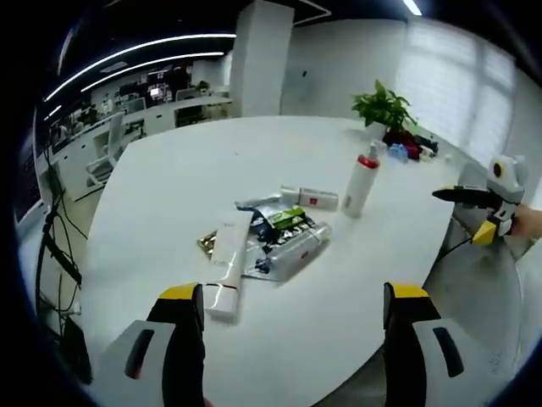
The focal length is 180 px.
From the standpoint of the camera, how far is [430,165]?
2.777 feet

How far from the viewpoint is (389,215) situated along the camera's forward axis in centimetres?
38.7

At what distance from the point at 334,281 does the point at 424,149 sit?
1.183m

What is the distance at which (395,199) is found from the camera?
1.475ft

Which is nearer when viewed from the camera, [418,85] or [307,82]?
[418,85]

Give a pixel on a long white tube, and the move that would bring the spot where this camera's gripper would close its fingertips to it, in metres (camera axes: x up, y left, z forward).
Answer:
[228, 262], offset (-0.021, 0.077, 0.097)

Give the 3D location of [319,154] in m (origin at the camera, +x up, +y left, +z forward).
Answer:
(0.193, -0.113, 0.618)

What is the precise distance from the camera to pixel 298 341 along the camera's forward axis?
17.4 cm

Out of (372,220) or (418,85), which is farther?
(418,85)

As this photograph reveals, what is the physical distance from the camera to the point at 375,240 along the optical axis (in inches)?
12.65

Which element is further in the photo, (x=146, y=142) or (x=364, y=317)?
(x=146, y=142)

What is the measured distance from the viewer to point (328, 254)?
0.286m

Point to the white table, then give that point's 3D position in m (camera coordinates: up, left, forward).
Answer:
(169,186), at (0.057, 0.302, 0.382)

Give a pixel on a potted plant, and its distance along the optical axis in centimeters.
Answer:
(384,110), 75.1 centimeters

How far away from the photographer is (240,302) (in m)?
0.207

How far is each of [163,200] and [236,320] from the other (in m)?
0.311

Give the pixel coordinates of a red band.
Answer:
[367,161]

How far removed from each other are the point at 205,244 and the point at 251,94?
107.61 inches

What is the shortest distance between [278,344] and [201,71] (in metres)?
6.944

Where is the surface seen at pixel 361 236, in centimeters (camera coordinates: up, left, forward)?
(-5.4, -14.2, 32.7)

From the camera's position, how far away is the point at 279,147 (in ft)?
2.058

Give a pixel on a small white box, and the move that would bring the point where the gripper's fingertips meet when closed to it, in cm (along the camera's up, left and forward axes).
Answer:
(309, 200), offset (6.7, -4.7, 24.4)
